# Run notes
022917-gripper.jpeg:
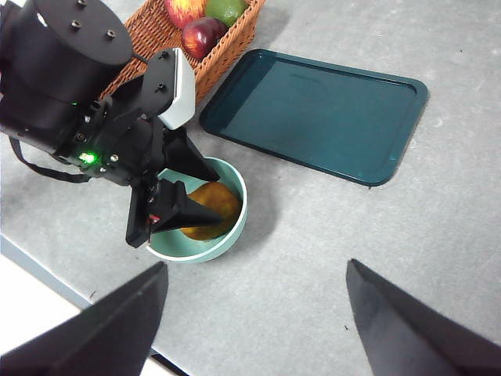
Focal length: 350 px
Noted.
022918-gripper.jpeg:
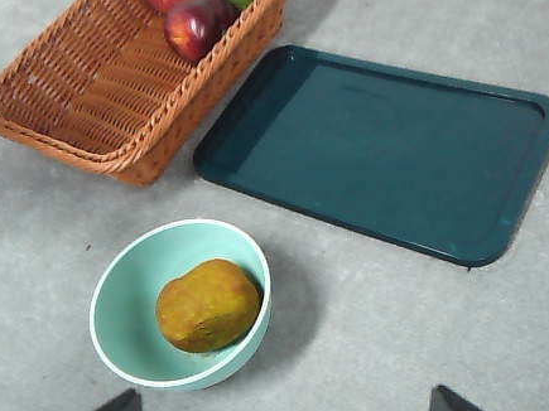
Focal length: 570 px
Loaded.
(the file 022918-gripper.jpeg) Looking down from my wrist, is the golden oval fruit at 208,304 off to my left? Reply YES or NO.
YES
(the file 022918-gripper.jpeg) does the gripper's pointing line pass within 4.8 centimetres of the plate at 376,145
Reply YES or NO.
NO
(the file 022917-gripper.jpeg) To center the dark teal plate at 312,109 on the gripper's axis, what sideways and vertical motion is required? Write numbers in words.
Seven centimetres right / zero centimetres up
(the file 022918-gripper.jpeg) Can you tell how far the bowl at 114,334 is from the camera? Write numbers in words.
Thirty-seven centimetres
